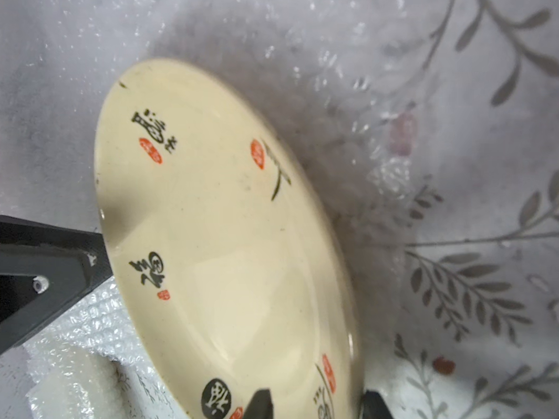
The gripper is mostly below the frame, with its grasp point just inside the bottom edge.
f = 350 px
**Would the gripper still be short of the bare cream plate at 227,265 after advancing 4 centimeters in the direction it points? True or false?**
True

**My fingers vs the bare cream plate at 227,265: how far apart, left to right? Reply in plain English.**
My estimate is 3.8 centimeters left.

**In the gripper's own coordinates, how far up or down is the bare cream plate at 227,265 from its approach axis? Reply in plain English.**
Should be 0.3 centimeters up.

